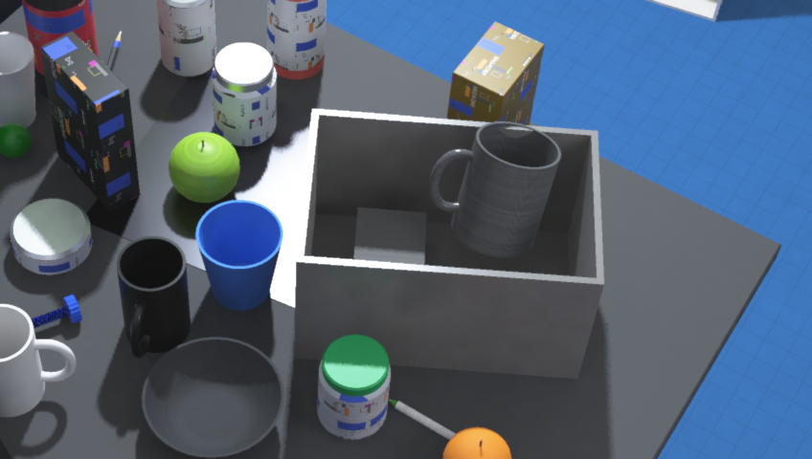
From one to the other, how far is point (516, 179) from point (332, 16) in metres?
1.681

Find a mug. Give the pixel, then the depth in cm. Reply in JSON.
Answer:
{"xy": [156, 308], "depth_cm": 158.2}

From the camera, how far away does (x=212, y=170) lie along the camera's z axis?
171.9cm

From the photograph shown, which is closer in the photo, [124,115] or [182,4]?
[124,115]

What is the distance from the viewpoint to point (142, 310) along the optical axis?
5.125ft

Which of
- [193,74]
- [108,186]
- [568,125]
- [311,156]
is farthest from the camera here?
[568,125]

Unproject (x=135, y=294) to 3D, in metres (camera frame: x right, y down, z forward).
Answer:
(-0.270, 0.064, 1.566)

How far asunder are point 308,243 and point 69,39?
33.8cm

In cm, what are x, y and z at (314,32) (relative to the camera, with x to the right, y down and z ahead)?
(-10.8, -23.1, 184.7)

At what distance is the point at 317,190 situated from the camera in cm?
173.6

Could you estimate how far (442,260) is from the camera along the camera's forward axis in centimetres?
173.9

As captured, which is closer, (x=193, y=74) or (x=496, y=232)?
(x=496, y=232)

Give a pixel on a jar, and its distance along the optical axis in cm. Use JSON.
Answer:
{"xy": [244, 94], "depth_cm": 175.5}

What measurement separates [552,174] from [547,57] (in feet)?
5.231

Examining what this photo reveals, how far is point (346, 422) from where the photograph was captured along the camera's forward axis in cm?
156.4

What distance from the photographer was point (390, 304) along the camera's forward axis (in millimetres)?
1567

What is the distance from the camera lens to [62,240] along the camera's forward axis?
168.3 cm

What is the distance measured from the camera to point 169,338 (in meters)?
1.630

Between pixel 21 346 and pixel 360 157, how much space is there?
40.5 cm
